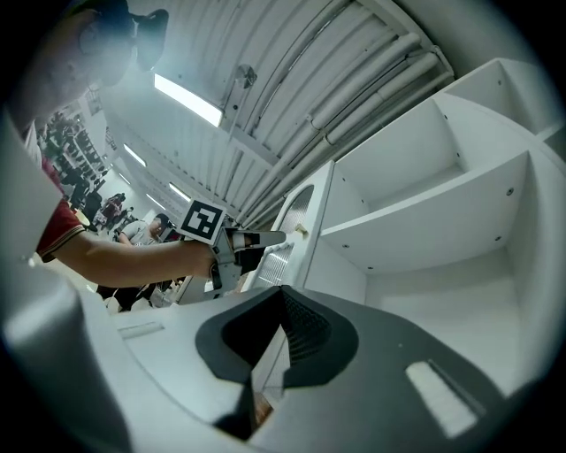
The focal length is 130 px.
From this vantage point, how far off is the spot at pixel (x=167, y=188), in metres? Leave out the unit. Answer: 3.603
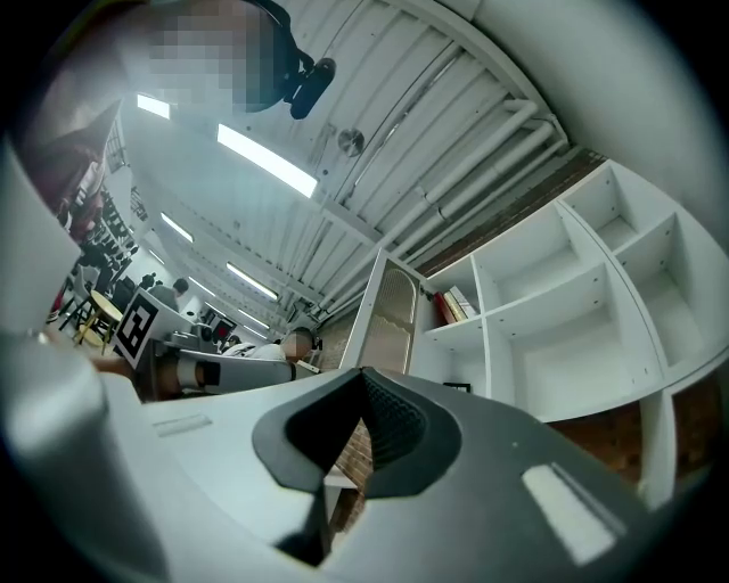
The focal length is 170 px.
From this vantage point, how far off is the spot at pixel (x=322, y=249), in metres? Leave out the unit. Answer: 2.369
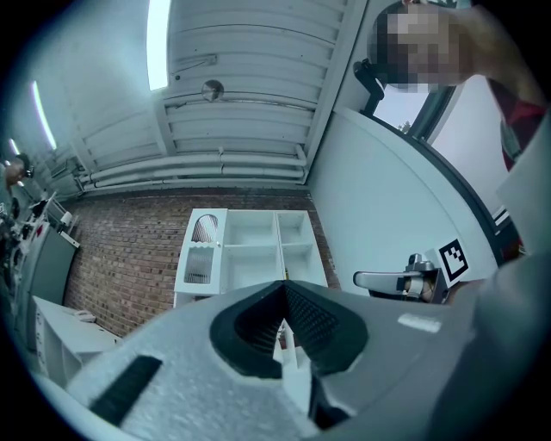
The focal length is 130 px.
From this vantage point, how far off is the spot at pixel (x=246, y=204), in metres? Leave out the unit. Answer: 1.502
